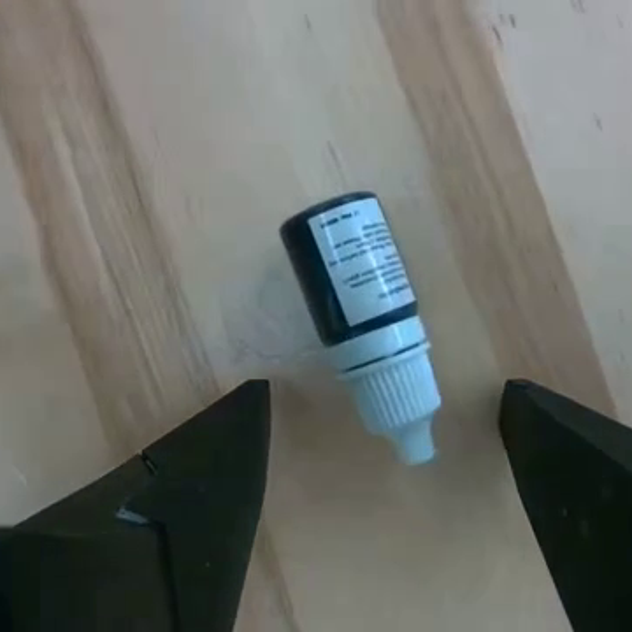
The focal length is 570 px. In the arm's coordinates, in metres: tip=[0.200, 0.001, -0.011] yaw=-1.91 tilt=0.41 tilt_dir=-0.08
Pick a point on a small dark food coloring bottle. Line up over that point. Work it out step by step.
Small dark food coloring bottle: pixel (343, 253)
Going straight down, the gripper lands at: (401, 411)
Offset right in the image ~ -0.010 m
Offset up in the image ~ 0.027 m
Image right, in the arm's axes = (cos(yaw), sin(yaw)) = (cos(-1.91), sin(-1.91)) = (-0.333, -0.943)
Image up, in the arm's axes = (-sin(yaw), cos(yaw)) = (0.943, -0.333)
Move = offset right * image right + offset up * image up = -0.010 * (-0.333, -0.943) + 0.027 * (0.943, -0.333) = (0.029, 0.000) m
Target = tip + move = (0.200, 0.001) + (0.029, 0.000) = (0.229, 0.001) m
Length of the move = sqrt(0.029**2 + 0.000**2) = 0.029 m
Lined up before the move (within 0.02 m)? 0.029 >= 0.02, so no
